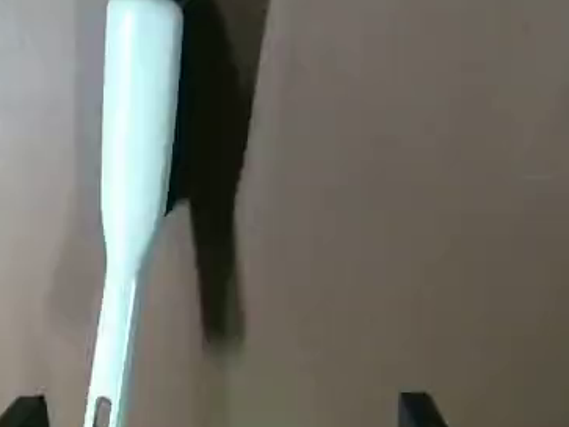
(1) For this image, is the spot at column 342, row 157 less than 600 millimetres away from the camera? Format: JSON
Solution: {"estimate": true}
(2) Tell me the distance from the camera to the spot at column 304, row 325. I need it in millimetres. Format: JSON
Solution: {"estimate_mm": 433}
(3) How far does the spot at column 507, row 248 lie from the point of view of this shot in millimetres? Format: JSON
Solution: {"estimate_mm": 393}
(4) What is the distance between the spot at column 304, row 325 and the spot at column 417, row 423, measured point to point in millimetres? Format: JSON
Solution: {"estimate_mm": 309}
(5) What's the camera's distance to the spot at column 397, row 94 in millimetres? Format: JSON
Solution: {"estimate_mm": 352}
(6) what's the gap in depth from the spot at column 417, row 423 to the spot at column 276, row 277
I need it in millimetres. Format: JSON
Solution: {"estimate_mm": 290}
